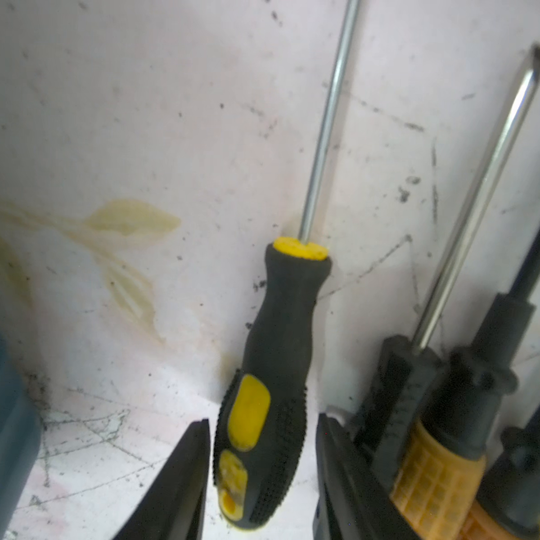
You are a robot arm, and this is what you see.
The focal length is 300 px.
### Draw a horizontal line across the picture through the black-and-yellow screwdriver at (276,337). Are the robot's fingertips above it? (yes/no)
No.

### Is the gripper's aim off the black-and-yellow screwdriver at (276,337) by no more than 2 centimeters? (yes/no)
No.

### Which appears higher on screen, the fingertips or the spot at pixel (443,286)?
The spot at pixel (443,286).

